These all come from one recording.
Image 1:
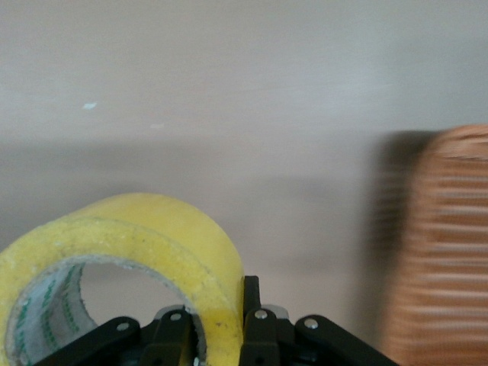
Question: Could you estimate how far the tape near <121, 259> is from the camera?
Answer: 10.4 cm

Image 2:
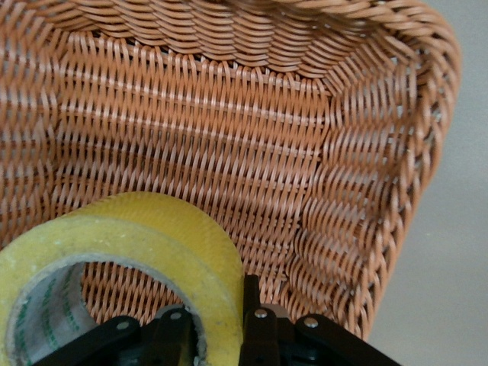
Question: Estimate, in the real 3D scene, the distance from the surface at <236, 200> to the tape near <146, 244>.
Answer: 9.9 cm

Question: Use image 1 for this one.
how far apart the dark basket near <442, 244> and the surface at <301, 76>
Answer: 25.4 cm

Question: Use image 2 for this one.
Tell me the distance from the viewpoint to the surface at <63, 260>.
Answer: 10.4 cm

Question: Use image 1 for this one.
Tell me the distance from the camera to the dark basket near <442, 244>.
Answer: 34.2 cm

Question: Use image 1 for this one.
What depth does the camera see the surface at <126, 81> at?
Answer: 28.3 cm

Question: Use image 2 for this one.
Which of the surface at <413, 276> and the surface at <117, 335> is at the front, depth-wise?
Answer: The surface at <117, 335>

